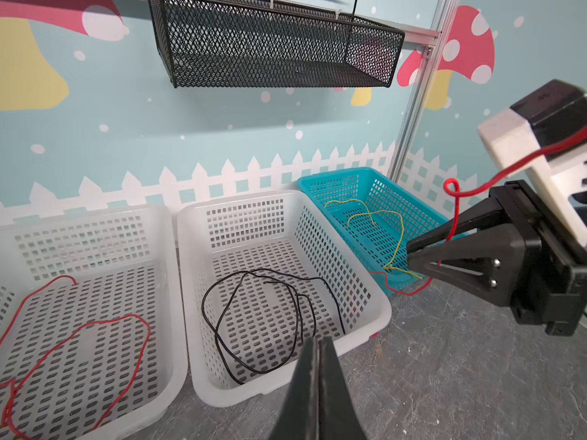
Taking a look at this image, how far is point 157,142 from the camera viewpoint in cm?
47.9

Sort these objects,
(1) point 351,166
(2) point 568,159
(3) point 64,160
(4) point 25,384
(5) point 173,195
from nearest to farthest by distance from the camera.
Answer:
(2) point 568,159
(4) point 25,384
(3) point 64,160
(5) point 173,195
(1) point 351,166

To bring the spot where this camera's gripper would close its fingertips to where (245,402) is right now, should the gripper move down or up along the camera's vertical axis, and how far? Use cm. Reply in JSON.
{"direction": "down", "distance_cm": 18.1}

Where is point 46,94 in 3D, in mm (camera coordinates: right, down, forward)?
(-351, -169, 383)

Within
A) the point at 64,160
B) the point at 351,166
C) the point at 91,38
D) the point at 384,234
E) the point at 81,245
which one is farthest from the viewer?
the point at 351,166

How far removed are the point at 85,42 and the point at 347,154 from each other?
0.585 m

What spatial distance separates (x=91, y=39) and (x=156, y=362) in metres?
0.441

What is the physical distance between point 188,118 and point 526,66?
72.1 centimetres

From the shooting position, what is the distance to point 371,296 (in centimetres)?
37.4

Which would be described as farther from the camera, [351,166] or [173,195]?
[351,166]

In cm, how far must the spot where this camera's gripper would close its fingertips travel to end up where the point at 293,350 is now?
33.4

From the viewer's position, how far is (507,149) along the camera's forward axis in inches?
5.17

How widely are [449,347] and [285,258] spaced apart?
34.5 cm

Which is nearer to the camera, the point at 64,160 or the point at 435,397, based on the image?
the point at 435,397

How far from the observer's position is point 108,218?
464mm

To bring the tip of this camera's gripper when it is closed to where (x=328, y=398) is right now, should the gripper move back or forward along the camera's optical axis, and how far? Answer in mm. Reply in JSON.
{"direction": "back", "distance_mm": 30}

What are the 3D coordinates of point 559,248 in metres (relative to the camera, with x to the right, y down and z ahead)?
(0.173, 0.017, 0.144)

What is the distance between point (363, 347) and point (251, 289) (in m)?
0.221

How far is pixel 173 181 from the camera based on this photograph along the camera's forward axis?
529 millimetres

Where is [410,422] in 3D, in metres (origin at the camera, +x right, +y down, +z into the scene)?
(0.162, 0.261, 0.331)

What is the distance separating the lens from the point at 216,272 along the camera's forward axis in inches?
20.01

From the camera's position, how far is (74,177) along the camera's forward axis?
45.0 cm

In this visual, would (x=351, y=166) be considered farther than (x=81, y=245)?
Yes

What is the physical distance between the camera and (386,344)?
415 millimetres

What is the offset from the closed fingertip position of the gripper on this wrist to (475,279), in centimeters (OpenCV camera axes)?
(14.1, -0.2, 9.4)

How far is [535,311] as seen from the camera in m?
0.165

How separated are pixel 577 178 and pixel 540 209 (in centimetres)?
4.1
